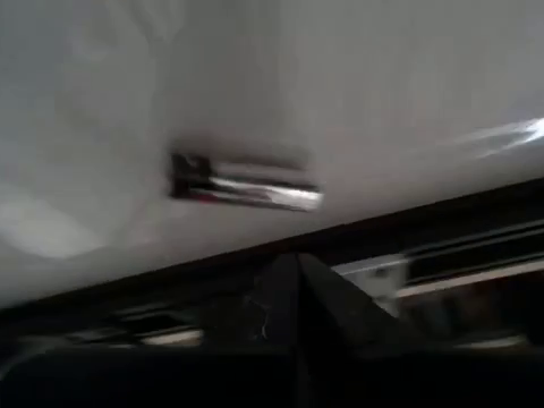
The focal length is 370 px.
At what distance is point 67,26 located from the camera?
0.240ft

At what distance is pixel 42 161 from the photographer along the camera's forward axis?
105mm

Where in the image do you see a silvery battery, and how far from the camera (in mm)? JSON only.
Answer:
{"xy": [245, 186], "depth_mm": 135}

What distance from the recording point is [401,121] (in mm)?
118

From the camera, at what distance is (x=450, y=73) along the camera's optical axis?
103 millimetres

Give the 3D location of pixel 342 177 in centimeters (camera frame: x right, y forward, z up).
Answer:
(2.6, 14.0, 1.0)

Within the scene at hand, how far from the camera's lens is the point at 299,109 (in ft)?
0.346

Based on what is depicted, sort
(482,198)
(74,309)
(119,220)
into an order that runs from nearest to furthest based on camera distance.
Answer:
(119,220) < (482,198) < (74,309)

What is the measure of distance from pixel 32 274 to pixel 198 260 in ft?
0.254

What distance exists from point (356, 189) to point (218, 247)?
0.227ft

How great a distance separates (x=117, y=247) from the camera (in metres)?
0.159

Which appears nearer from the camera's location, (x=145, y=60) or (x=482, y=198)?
(x=145, y=60)

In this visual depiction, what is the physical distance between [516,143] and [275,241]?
0.105 metres

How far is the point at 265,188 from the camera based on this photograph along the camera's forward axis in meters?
0.138

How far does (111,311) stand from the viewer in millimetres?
187

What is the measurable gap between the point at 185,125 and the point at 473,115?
0.090 m

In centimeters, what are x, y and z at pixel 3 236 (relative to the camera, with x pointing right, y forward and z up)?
(-10.2, 13.6, -1.2)
